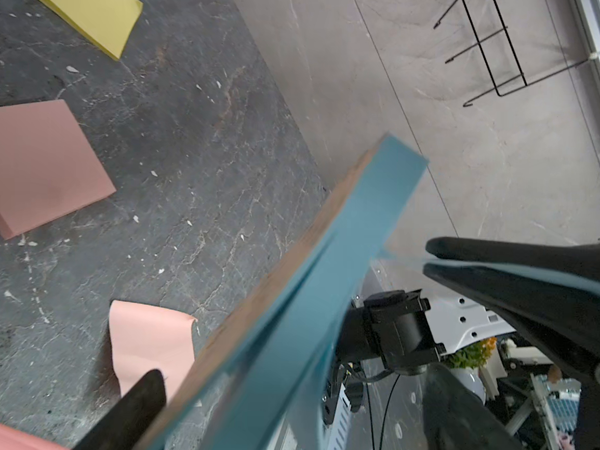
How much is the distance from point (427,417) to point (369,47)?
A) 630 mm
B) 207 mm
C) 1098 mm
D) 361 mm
A
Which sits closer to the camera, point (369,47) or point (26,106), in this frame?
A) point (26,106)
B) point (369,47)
A
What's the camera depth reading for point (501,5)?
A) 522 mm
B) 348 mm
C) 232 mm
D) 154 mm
A
